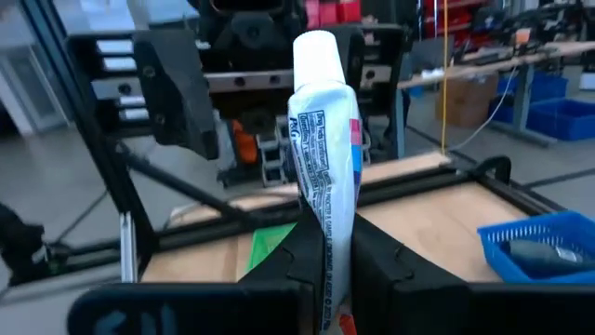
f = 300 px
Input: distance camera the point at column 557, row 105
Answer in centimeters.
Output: 275 cm
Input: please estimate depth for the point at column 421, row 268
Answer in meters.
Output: 0.06 m
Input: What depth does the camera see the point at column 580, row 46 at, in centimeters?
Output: 235 cm
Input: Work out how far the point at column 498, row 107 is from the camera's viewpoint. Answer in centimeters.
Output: 302 cm
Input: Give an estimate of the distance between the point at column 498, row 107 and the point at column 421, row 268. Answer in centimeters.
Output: 362 cm
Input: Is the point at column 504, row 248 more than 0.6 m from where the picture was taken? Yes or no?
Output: no
